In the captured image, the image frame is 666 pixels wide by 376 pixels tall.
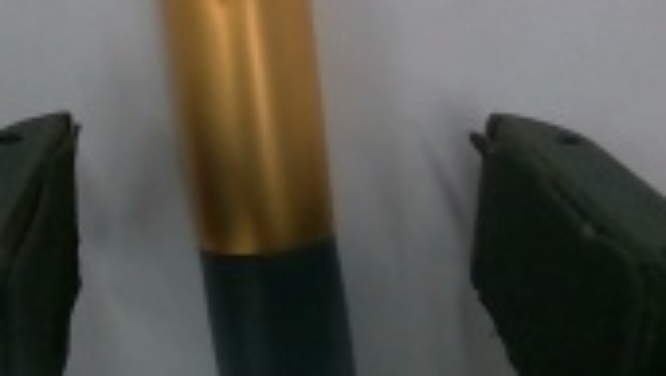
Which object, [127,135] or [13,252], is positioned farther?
[127,135]

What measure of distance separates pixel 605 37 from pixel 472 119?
0.067ft

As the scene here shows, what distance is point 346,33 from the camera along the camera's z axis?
0.374 ft

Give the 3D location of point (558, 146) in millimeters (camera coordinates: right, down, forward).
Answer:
(22, -4, 90)

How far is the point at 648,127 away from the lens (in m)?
0.120

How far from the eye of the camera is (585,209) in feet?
0.261

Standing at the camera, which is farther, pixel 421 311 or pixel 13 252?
pixel 421 311

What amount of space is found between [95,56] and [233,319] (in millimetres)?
39

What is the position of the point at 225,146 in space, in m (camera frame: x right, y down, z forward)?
(-0.013, -0.005, 0.098)

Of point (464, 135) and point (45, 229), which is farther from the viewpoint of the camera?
point (464, 135)

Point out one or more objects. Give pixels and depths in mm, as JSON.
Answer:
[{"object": "brush", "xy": [237, 48], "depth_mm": 95}]

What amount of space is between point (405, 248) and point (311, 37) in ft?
0.112

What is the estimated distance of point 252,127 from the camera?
0.097 metres

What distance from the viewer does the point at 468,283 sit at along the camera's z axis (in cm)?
12.1

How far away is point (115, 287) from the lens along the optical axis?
0.380ft

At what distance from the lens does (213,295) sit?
0.104m

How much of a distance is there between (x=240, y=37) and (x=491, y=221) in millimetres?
34

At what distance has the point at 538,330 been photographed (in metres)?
0.087
